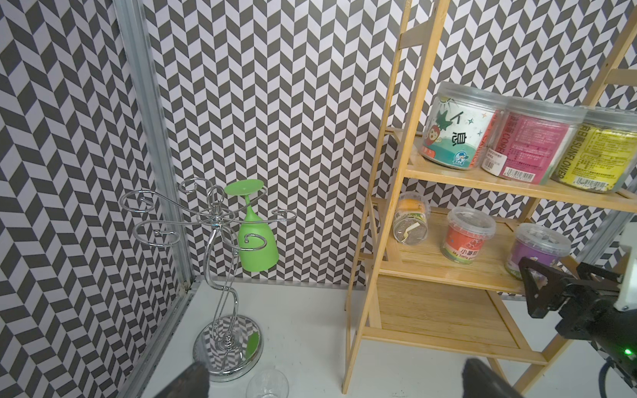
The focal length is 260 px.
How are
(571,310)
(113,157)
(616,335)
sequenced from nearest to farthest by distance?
(616,335) < (571,310) < (113,157)

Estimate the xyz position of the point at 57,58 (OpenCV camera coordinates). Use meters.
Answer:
(-0.353, -0.176, 0.371)

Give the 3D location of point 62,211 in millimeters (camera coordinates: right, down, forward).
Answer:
(-373, 18, 381)

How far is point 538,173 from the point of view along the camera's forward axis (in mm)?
309

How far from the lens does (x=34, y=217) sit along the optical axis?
344 millimetres

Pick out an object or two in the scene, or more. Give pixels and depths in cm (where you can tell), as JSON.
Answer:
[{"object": "chrome wire stand", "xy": [219, 272]}, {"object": "green glass", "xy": [257, 243]}, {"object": "clear cup", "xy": [267, 395]}, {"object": "shelf", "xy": [451, 277], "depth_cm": 36.0}]

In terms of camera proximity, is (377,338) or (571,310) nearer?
(571,310)

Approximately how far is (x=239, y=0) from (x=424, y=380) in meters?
0.801

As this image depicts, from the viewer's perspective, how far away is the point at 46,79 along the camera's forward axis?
1.173 ft

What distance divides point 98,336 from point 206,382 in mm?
537

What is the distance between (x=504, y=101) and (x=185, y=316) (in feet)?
2.390

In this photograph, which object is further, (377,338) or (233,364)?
(233,364)

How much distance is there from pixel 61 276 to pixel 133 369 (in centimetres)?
28.3

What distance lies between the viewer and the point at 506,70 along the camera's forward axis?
1.771 ft

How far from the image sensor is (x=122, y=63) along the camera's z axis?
0.491m

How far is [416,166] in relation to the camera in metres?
0.304

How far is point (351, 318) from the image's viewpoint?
2.143 ft

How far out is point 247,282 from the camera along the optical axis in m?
0.732
